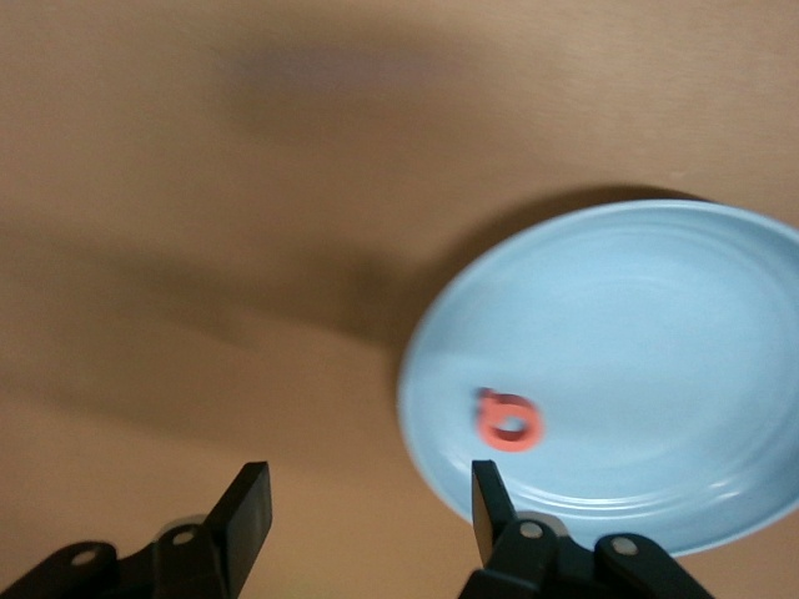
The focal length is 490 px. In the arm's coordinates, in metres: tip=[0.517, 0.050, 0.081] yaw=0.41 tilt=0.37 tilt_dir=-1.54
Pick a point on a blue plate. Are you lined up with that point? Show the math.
Blue plate: at (639, 318)
Spot straight below the gripper: (402, 348)
Gap right in the picture ≈ 0.106 m
Gap up in the picture ≈ 0.024 m
Picture right, in the arm's axes = (cos(yaw), sin(yaw)) = (cos(0.41), sin(0.41)) = (0.917, 0.399)
Picture up, in the arm's axes = (-sin(yaw), cos(yaw)) = (-0.399, 0.917)
Move = gap right * picture right + gap up * picture up = 0.106 * (0.917, 0.399) + 0.024 * (-0.399, 0.917) = (0.088, 0.064) m
Target = tip + move = (0.517, 0.050) + (0.088, 0.064) = (0.605, 0.114) m
Distance to move = sqrt(0.088^2 + 0.064^2) = 0.109 m
Lined up (within 0.02 m)? 0.109 >= 0.02, so no
